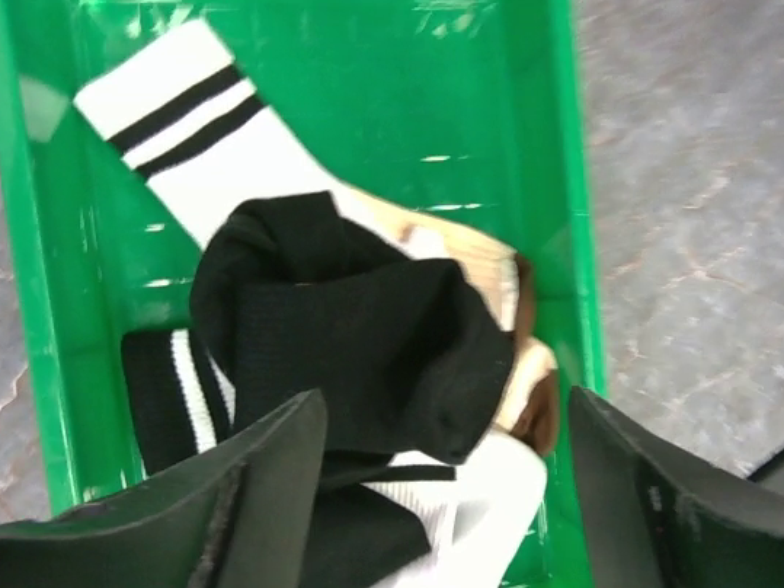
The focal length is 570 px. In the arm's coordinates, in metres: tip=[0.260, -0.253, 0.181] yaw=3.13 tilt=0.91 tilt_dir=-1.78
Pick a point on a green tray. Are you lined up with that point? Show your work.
Green tray: pixel (429, 89)
Going straight down, the gripper lands at: (393, 376)
Offset right in the picture ≈ 0.029 m
Offset up in the picture ≈ 0.153 m
Picture right, in the arm's axes = (cos(yaw), sin(yaw)) = (cos(3.13), sin(3.13)) = (-1.000, 0.012)
Picture up, in the arm's axes = (-sin(yaw), cos(yaw)) = (-0.012, -1.000)
Move = offset right × picture right + offset up × picture up = 0.029 × (-1.000, 0.012) + 0.153 × (-0.012, -1.000) = (-0.031, -0.153) m
Target = tip + move = (0.260, -0.253) + (-0.031, -0.153) = (0.229, -0.406) m
Length of the move = √((-0.031)² + (-0.153)²) = 0.156 m
Lined up (within 0.02 m)? 0.156 ≥ 0.02, so no
